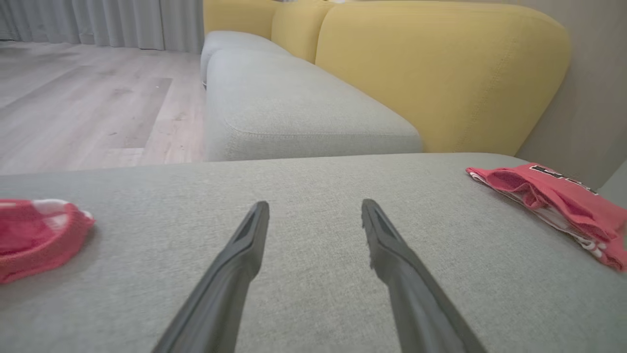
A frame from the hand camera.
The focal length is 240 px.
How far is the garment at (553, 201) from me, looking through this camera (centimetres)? That's 26.4 centimetres.
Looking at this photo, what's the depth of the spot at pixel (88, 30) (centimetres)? Somewhere near 259.0 centimetres.
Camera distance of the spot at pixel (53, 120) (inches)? It's roughly 42.3 inches from the lens.
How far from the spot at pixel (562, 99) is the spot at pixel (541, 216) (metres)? The distance is about 0.627 metres.
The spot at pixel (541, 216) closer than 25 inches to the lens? Yes
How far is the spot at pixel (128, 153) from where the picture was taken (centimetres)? Roughly 95.1 centimetres from the viewpoint.
